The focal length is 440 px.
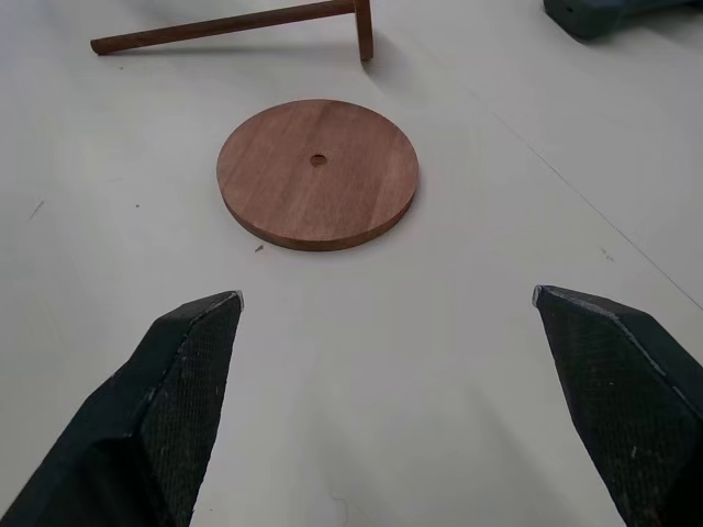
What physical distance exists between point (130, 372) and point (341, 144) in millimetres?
270

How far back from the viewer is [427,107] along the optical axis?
35.4 cm

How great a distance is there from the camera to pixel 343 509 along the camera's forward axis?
17.6 centimetres

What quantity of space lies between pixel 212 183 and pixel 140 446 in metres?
0.262

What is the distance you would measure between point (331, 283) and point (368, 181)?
0.080 meters

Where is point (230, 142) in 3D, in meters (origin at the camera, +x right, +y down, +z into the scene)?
(-0.083, -0.087, 0.310)

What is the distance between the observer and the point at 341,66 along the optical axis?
38.0 centimetres

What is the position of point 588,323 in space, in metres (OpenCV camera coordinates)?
(0.046, 0.011, 0.081)

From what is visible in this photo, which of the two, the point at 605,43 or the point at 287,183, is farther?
the point at 605,43

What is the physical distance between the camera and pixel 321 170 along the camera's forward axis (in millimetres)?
297

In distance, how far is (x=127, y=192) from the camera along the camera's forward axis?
0.291 m

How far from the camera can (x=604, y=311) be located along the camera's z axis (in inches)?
3.04

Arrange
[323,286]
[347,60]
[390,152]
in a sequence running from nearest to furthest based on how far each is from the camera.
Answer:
[323,286], [390,152], [347,60]

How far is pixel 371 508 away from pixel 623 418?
0.135 m

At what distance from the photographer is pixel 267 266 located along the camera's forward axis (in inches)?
10.35

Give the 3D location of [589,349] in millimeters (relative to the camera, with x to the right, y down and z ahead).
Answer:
(45, 16, 80)

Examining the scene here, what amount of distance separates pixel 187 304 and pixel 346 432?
0.130 m

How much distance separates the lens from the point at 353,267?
0.264 meters

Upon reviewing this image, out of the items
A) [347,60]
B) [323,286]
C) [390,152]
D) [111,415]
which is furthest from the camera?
[347,60]

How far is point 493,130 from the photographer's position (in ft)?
1.117

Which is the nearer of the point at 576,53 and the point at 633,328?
the point at 633,328

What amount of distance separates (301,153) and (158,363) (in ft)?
0.845

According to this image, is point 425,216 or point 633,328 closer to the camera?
point 633,328
